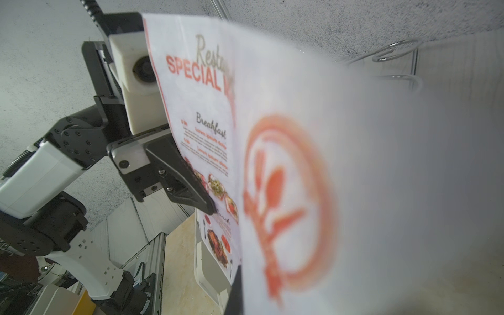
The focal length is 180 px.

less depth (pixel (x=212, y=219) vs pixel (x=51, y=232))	pixel (x=212, y=219)
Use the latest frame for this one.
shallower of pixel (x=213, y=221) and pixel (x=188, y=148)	pixel (x=188, y=148)
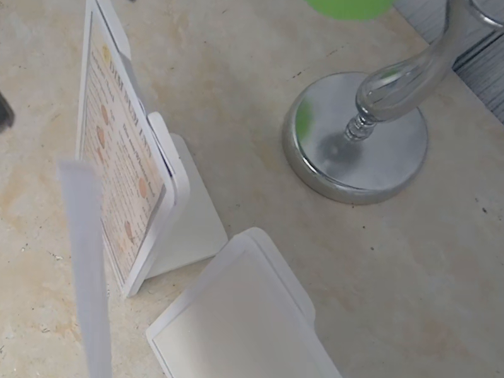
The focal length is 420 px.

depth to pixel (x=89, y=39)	32 centimeters
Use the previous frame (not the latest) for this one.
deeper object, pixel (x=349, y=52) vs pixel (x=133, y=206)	pixel (x=133, y=206)
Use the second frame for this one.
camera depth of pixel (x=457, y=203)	55 centimeters
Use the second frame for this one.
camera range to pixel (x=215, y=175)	50 centimeters
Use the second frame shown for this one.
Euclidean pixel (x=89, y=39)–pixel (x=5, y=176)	22 centimeters
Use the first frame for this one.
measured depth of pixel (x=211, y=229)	17 centimeters
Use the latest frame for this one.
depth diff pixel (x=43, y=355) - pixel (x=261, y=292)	11 centimeters
